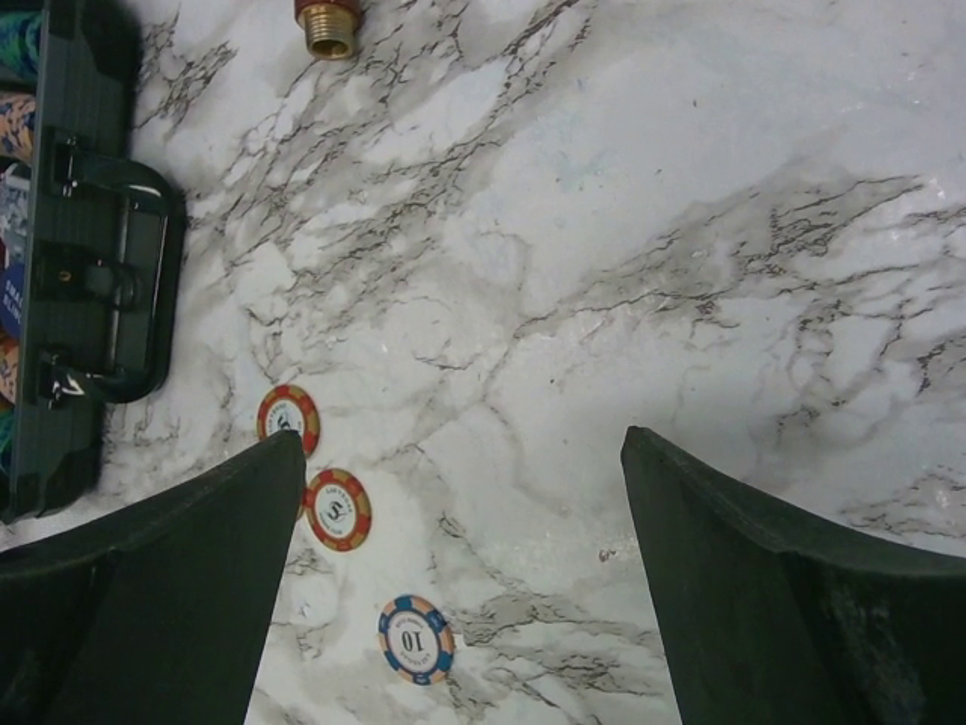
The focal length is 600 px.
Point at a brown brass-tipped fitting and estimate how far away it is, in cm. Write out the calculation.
Position in the image: (329, 38)
Endpoints: (305, 30), (356, 30)
Apparent size = 356 - 305 = 51 px
True size ≈ 2.1 cm
Distance from the camera = focal length · true size / apparent size = 600 · 2.1 / 51 = 24.7 cm
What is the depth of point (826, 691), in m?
0.065
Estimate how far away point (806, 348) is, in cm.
18.3
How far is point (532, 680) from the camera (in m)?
0.239
